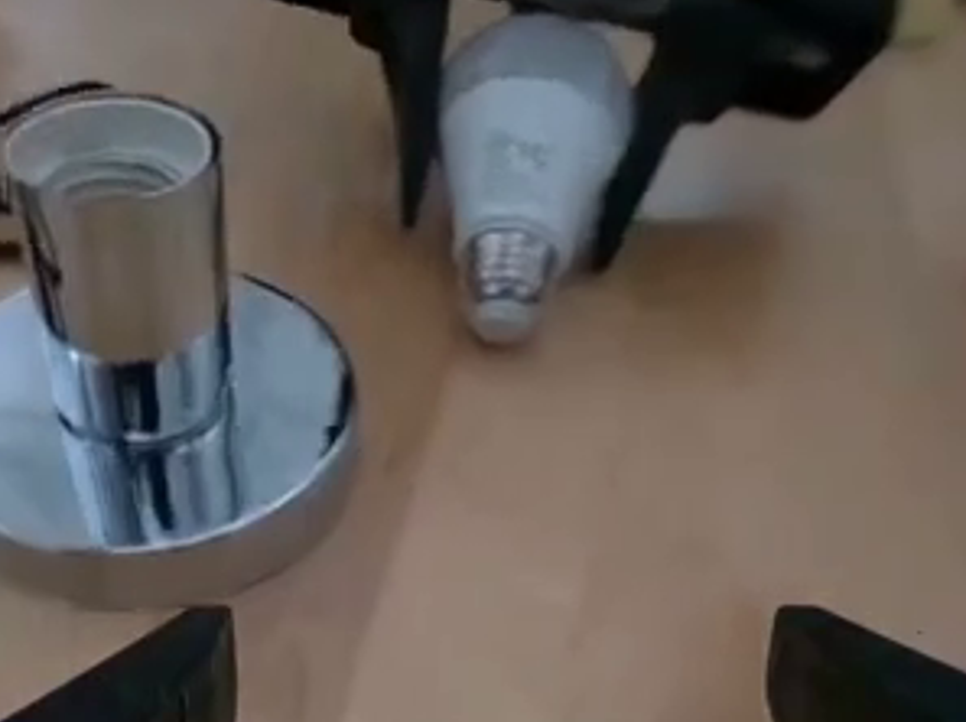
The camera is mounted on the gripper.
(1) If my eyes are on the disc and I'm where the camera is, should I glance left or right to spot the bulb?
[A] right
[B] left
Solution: A
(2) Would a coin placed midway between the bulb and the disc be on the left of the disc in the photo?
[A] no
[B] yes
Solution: A
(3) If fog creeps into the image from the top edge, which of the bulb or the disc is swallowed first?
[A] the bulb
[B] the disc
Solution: A
